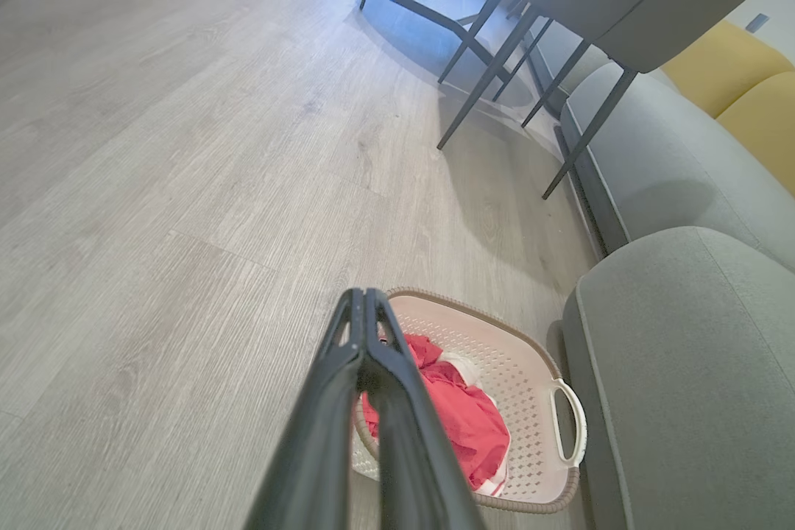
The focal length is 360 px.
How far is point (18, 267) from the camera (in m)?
0.459
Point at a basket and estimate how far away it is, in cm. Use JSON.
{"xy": [520, 376], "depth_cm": 51.8}
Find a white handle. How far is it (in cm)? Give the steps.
Position in the image: (572, 461)
Endpoints: (563, 381), (575, 465)
Size in pixels = sqrt((575 - 563)^2 + (465 - 381)^2) = 85 px
Physical size ≈ 10.2 cm
Distance = focal length * physical size / size in pixels = 360 * 10.2 / 85 = 43.2 cm
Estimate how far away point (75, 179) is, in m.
0.568
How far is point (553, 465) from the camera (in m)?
0.428
